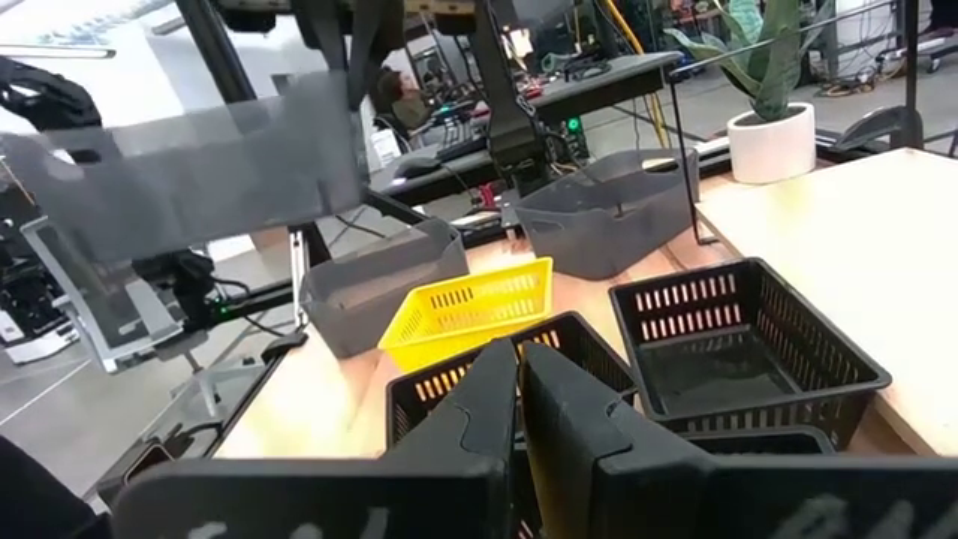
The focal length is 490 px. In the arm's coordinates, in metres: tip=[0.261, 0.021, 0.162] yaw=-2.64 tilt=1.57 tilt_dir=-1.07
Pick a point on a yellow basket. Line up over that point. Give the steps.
Yellow basket: pixel (460, 312)
Where the gripper would land: below the image
Error right in the image ~ -0.076 m
Error up in the image ~ 0.362 m
Image right, in the arm's axes = (cos(yaw), sin(yaw)) = (cos(-2.64), sin(-2.64)) = (-0.877, -0.481)
Image up, in the arm's axes = (-sin(yaw), cos(yaw)) = (0.481, -0.877)
Move = error right * image right + error up * image up = -0.076 * (-0.877, -0.481) + 0.362 * (0.481, -0.877) = (0.241, -0.281) m
Target = tip + move = (0.261, 0.021) + (0.241, -0.281) = (0.502, -0.260) m
Length of the move = sqrt(0.241**2 + (-0.281)**2) = 0.370 m
Lined up already (within 0.02 m)? 0.370 >= 0.02, so no
